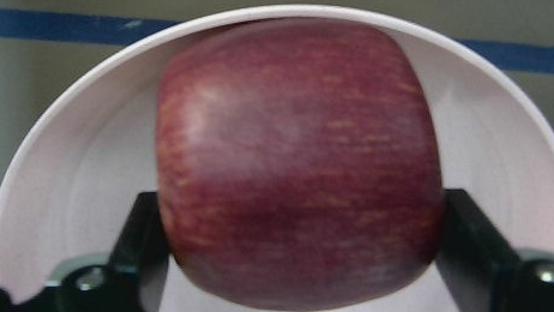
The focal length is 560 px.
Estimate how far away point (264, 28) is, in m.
0.142
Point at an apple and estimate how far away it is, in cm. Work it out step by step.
Pixel: (301, 191)
Edges: (283, 18), (312, 309)
Apparent size = sqrt((312 - 283)^2 + (309 - 18)^2) = 292 px
Actual size ≈ 7.2 cm
Depth = focal length * actual size / apparent size = 560 * 7.2 / 292 = 13.8 cm
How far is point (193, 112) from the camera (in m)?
0.132
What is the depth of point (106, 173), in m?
0.191
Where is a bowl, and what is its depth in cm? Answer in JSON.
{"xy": [79, 169], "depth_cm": 18.5}
